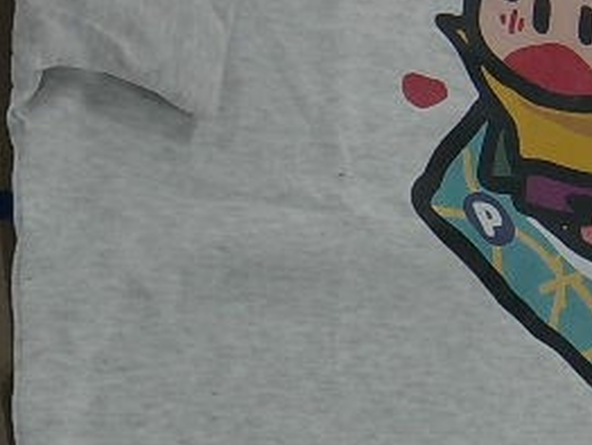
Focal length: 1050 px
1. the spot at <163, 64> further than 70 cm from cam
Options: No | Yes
No
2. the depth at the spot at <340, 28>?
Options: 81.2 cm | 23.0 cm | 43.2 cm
43.2 cm
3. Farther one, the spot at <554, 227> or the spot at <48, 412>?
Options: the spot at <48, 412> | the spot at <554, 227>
the spot at <554, 227>
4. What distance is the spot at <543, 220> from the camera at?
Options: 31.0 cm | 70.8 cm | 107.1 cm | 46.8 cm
46.8 cm
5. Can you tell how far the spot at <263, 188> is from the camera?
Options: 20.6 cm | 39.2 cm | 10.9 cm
39.2 cm
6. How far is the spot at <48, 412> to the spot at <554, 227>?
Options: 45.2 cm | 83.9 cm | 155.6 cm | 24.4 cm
24.4 cm
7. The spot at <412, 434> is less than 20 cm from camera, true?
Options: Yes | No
No
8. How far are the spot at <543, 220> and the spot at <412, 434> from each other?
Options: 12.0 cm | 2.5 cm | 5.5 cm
12.0 cm
